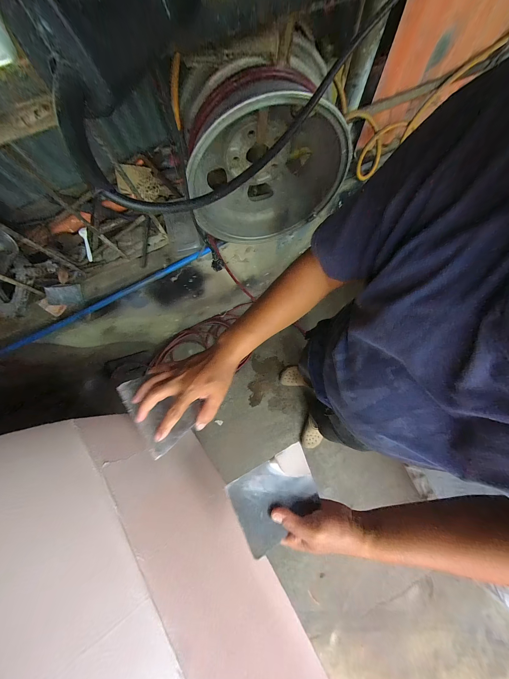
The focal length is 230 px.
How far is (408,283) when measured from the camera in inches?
9.19

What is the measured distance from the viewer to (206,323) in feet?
5.002

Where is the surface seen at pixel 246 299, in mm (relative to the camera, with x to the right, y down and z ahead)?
(-54, -268, 1540)

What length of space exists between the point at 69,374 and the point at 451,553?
5.562 ft

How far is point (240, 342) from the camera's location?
0.390 metres

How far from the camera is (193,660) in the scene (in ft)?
0.849

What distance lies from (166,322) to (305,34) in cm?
114.6

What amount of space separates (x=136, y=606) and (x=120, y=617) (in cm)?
1.5

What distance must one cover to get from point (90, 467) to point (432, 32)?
118.5cm

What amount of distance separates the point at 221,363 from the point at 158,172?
71.3cm

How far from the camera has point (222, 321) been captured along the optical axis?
153.7cm

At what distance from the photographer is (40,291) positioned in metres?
0.759

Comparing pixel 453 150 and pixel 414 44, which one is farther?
pixel 414 44

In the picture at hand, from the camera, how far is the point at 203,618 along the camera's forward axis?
11.29 inches

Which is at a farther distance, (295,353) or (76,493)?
(295,353)

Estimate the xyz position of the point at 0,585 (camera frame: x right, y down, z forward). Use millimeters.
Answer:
(-253, 245, 228)

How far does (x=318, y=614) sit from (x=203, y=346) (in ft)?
5.897

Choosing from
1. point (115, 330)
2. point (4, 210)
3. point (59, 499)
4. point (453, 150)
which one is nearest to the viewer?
point (453, 150)

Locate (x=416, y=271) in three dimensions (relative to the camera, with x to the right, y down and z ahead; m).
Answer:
(0.158, -0.067, 0.223)

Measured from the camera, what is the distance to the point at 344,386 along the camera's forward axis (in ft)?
1.231

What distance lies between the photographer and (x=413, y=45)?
0.576m

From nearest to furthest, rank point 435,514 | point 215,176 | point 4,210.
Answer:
1. point 435,514
2. point 215,176
3. point 4,210

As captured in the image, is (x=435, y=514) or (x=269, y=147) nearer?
(x=435, y=514)
